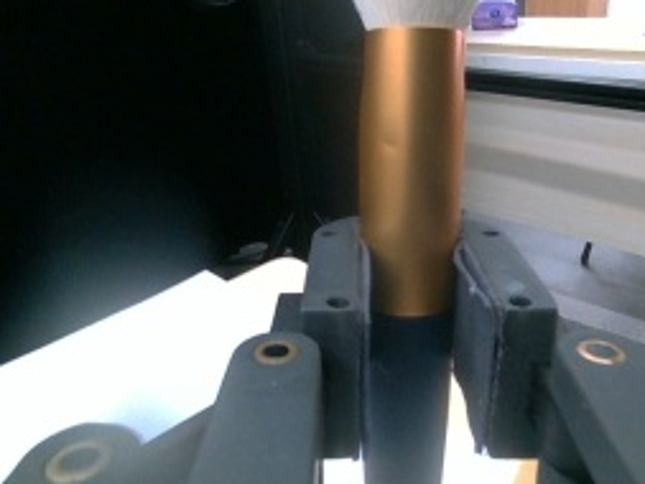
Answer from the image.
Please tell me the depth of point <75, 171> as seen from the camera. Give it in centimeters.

Around 119.2 cm.

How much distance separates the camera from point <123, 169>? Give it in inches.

49.8 in or so.

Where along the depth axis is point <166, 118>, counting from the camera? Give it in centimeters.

Point <166, 118> sits about 130.9 cm away.

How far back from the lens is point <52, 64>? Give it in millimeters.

Somewhere near 1116 mm.

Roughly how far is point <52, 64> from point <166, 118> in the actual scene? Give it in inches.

roughly 10.5 in

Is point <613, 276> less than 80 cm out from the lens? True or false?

false

